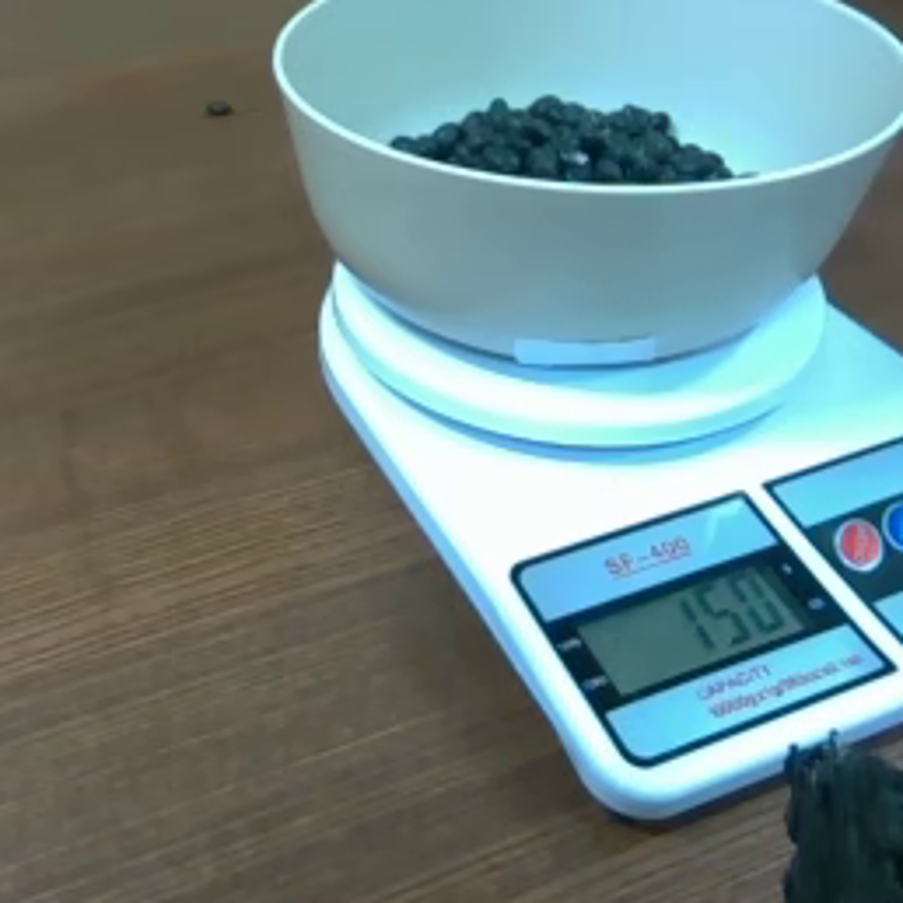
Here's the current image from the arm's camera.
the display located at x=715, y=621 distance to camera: 25.8 centimetres
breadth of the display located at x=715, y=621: 2.0 centimetres
